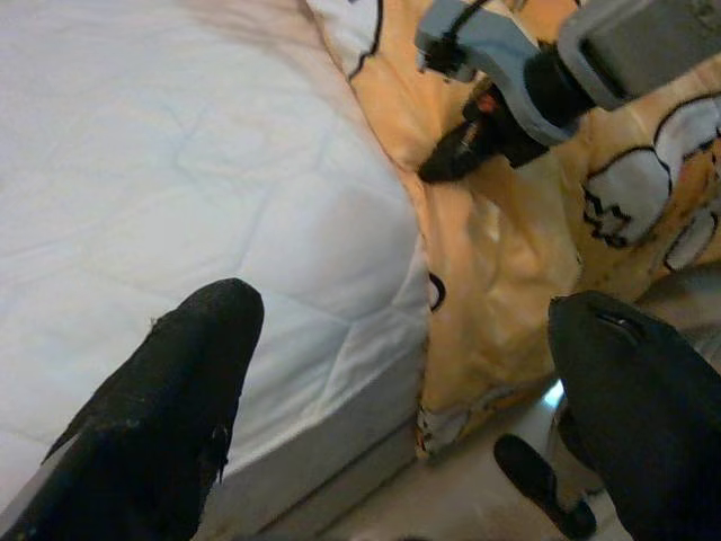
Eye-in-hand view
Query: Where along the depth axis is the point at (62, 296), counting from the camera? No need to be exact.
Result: 0.32 m.
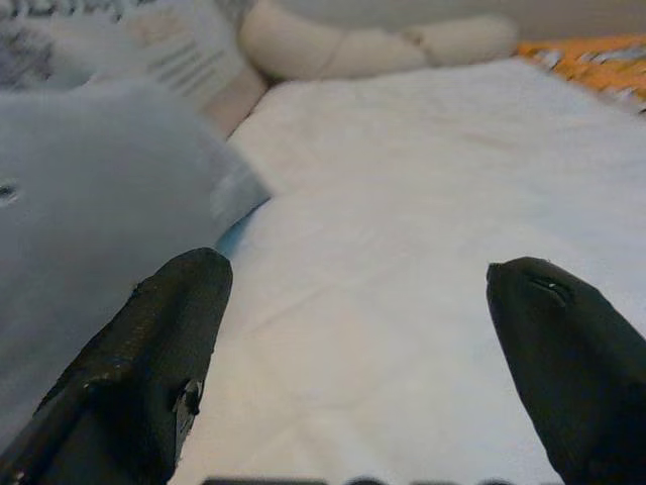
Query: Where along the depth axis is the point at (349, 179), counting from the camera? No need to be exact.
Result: 0.59 m.
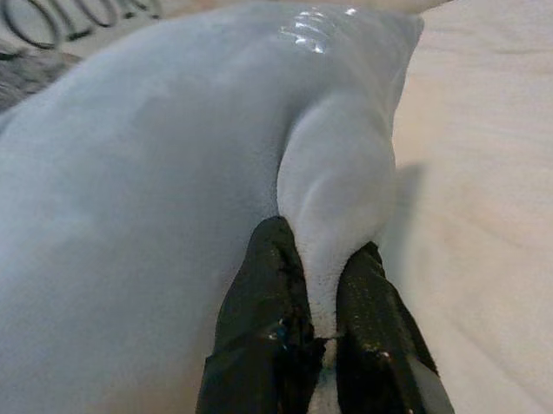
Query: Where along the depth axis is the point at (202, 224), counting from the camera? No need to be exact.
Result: 0.10 m.
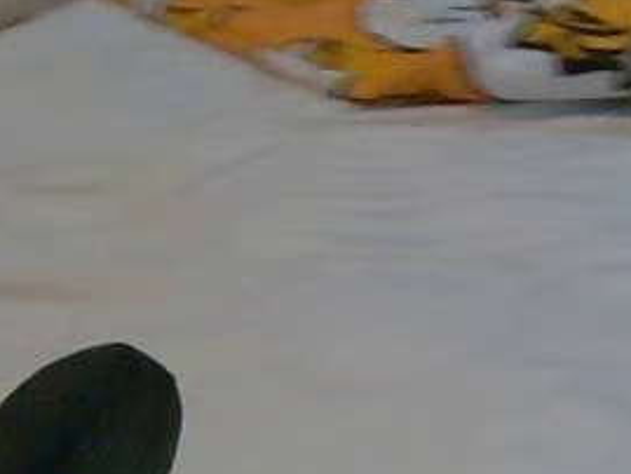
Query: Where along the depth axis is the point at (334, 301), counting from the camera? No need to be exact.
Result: 0.50 m.
